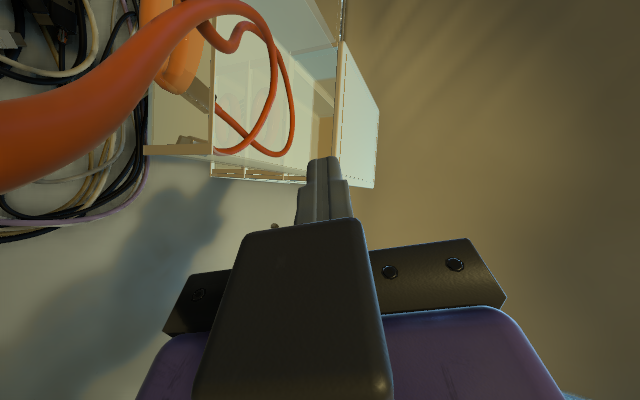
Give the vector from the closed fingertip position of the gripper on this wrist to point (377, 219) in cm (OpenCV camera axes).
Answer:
(17.0, 7.6, 53.6)

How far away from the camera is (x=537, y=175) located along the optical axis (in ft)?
1.785

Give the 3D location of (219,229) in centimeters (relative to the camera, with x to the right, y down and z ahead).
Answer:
(-15.0, 4.4, 34.3)

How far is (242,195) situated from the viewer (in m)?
0.382

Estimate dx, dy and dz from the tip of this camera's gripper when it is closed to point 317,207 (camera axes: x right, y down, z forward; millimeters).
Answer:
(-5, 21, -46)

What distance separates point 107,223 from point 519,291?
0.787 metres

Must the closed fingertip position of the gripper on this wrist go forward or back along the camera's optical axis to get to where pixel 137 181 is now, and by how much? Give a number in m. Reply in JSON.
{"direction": "forward", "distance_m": 0.080}

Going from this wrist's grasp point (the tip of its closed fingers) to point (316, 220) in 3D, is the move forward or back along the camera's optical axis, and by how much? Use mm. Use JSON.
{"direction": "back", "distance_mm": 53}

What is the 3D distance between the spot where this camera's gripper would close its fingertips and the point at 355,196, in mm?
581

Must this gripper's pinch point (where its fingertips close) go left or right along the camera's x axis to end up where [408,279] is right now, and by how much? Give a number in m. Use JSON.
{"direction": "right", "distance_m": 0.020}

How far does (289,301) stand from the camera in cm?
4.2

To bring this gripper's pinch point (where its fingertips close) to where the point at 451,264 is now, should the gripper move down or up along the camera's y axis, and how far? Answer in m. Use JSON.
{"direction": "down", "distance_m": 0.035}

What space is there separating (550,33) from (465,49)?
0.558 ft

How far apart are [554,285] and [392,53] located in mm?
731

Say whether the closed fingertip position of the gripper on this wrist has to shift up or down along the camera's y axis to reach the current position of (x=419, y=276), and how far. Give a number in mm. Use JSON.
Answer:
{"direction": "down", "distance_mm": 38}

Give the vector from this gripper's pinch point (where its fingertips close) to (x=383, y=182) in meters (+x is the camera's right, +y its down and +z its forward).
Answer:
(0.186, -0.035, 0.530)

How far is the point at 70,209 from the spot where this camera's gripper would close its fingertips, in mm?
215

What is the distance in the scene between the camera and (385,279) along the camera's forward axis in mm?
65

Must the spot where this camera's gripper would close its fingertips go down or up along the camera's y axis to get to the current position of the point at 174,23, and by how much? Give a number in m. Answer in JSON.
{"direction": "up", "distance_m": 0.023}

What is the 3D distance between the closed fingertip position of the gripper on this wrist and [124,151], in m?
0.212
